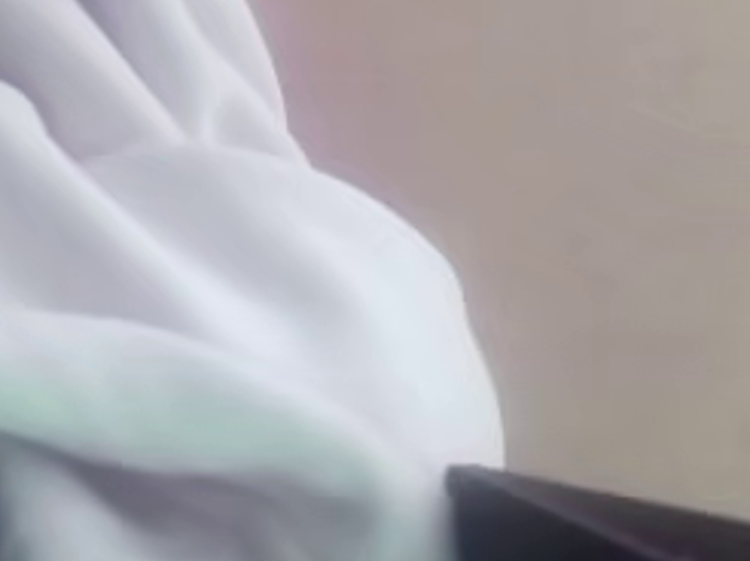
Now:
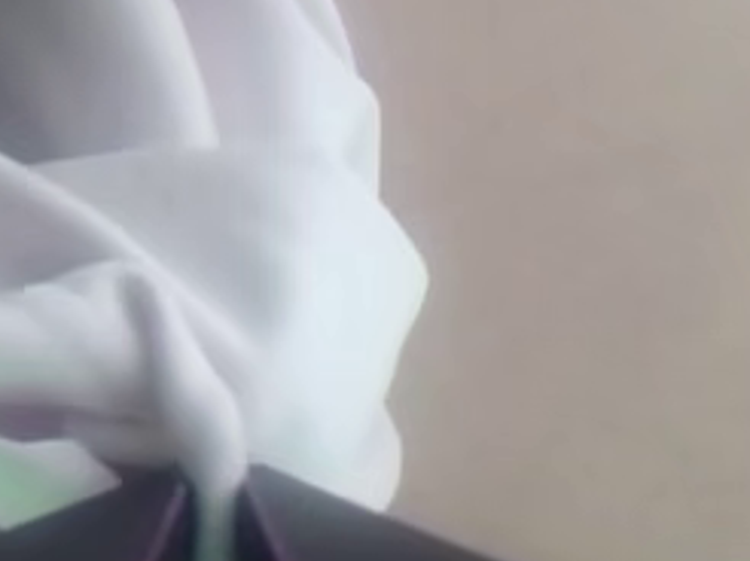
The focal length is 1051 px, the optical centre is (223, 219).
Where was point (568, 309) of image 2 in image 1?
[568, 361]
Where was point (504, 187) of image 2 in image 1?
[489, 213]
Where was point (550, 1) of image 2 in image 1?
out of view
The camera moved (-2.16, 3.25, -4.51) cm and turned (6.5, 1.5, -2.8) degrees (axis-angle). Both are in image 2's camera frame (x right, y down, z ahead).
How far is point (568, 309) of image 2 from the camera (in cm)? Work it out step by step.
Match in image 1: (568, 361)
Lens distortion: too large to triangulate
Depth by eye ≈ 24.2 cm
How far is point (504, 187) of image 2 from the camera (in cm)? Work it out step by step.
Match in image 1: (489, 213)
Lens distortion: too large to triangulate
Depth by eye ≈ 25.1 cm
